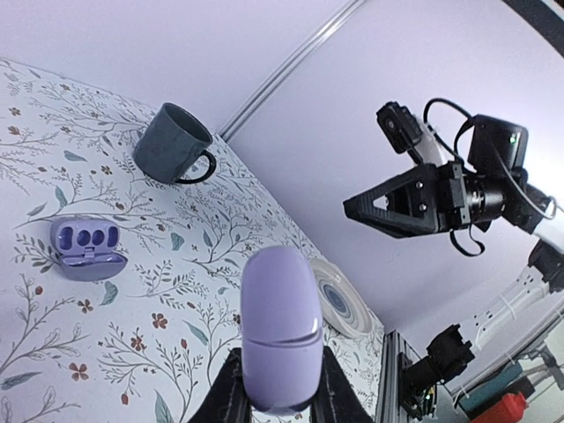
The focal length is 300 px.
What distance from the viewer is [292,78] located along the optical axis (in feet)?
2.671

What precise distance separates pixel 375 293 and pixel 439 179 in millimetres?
546

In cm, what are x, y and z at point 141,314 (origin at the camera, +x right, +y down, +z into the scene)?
(-11.7, 9.0, 22.6)

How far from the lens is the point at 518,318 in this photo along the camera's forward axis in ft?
1.948

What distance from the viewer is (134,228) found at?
29.6cm

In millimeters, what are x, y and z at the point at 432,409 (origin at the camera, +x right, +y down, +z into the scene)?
(328, 432, 487)

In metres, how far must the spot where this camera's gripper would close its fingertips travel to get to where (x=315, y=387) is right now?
0.030

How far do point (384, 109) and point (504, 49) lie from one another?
0.675m

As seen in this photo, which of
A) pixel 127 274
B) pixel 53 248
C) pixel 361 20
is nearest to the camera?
pixel 53 248

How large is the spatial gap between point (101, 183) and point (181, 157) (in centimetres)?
11.6

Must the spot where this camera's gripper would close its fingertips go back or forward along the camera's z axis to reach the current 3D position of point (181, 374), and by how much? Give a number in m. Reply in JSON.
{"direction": "forward", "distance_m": 0.115}

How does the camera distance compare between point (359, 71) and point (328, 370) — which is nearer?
point (328, 370)

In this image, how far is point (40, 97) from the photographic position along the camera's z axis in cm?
29.7

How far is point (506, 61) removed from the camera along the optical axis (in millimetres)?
587

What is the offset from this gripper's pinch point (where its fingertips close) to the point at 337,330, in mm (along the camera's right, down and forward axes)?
(97, 151, 370)

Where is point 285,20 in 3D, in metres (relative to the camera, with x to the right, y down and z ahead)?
(0.014, -0.465, 0.649)

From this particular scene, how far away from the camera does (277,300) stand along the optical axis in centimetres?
6.8

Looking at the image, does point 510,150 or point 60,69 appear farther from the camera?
point 60,69

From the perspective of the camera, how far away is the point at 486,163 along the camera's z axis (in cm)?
27.3

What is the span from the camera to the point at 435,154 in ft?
0.929

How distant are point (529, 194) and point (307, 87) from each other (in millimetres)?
652

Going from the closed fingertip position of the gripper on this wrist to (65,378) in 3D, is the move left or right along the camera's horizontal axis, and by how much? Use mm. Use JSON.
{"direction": "left", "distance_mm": 135}

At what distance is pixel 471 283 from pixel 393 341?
251mm

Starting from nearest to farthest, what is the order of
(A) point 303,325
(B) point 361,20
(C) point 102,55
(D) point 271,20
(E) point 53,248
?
(A) point 303,325 < (E) point 53,248 < (C) point 102,55 < (D) point 271,20 < (B) point 361,20

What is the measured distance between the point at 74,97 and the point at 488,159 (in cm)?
56.5

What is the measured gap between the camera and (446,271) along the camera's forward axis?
0.668 meters

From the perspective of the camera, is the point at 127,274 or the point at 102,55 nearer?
the point at 127,274
